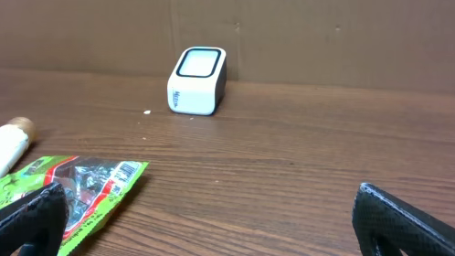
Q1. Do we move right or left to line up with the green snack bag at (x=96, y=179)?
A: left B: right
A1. A

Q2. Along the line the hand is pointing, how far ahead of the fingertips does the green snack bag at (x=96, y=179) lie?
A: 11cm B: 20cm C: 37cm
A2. B

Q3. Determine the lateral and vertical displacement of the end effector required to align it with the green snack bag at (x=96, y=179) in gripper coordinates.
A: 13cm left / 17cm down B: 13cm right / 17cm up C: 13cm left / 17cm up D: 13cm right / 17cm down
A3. A

